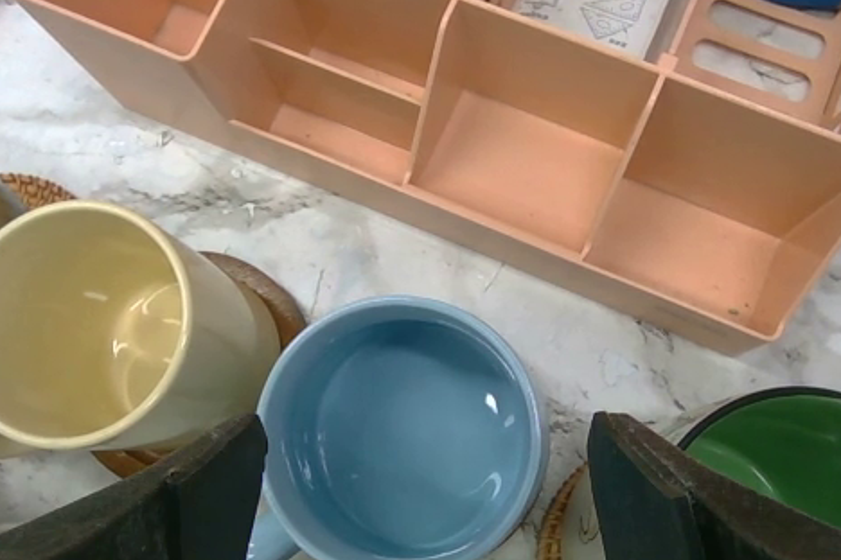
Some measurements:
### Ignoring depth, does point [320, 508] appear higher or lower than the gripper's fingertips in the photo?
Lower

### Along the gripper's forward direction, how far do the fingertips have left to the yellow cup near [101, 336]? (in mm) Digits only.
111

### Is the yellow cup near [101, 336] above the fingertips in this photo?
Yes

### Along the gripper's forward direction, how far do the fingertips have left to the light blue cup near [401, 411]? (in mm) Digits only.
89

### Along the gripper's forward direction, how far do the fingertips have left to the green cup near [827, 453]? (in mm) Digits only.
37

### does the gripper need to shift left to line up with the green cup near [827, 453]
No

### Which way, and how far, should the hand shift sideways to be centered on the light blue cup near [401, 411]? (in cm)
left 1.6

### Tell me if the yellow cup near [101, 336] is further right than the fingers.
No

